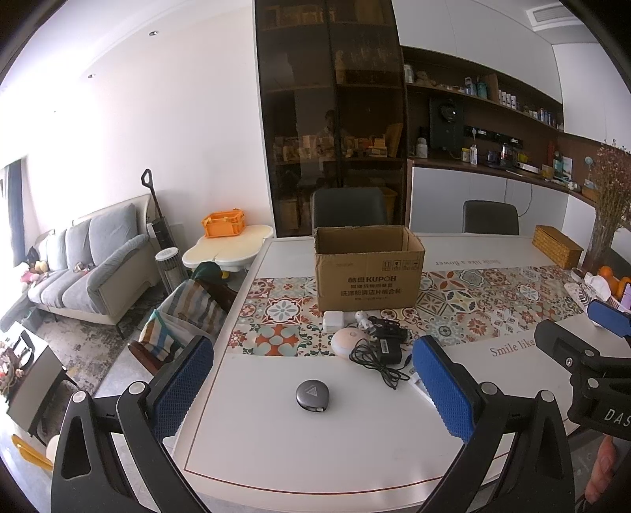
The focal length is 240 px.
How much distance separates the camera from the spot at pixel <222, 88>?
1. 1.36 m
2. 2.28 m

1

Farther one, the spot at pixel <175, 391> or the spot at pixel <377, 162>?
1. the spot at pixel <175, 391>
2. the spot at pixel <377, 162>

2

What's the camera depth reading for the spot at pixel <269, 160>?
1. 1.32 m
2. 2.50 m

1

